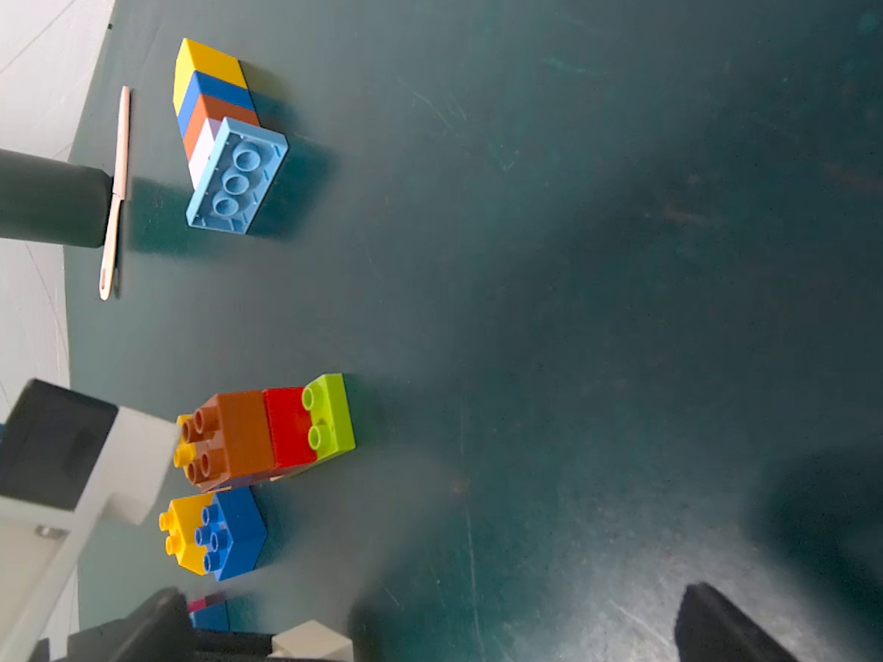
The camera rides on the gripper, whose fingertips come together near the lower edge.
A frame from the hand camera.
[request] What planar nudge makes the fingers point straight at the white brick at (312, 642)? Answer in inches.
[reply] Left by 1.7in / down by 4.1in.
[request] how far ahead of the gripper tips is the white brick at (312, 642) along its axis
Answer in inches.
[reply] 2.6in.
